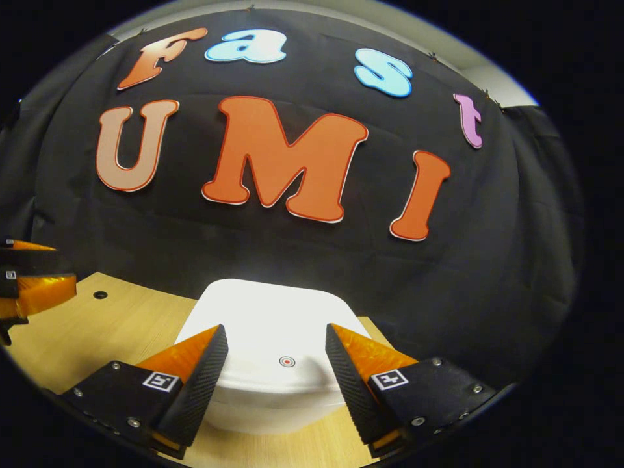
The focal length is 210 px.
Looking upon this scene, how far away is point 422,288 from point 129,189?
0.995m

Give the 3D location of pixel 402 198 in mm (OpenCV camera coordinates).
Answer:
(244, -105, 509)

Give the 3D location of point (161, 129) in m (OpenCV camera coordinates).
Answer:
(-0.330, -0.285, 0.328)

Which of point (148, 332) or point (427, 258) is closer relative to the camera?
point (148, 332)

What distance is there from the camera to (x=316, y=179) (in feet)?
1.446

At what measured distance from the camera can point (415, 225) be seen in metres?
0.551

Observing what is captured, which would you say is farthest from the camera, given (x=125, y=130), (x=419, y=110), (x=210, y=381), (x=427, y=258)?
(x=427, y=258)

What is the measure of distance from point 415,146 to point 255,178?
41.8 centimetres

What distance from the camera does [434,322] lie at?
61.5 cm

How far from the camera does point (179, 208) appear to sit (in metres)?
0.420

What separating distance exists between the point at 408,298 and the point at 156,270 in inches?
33.70

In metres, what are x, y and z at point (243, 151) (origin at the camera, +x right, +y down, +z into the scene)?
(-0.136, -0.199, 0.386)

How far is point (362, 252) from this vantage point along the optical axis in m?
0.556

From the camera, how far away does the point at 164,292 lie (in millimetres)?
519

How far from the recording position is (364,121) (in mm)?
411

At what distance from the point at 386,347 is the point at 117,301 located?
684 millimetres

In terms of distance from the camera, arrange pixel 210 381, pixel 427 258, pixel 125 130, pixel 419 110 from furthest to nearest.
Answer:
1. pixel 427 258
2. pixel 419 110
3. pixel 125 130
4. pixel 210 381

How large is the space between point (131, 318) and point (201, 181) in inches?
17.96

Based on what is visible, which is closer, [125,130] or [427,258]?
[125,130]

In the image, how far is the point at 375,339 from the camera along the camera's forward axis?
58.0 centimetres

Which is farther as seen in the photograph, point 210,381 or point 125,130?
point 125,130

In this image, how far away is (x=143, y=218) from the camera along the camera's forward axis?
1.352 ft

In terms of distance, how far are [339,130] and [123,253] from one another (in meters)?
0.720
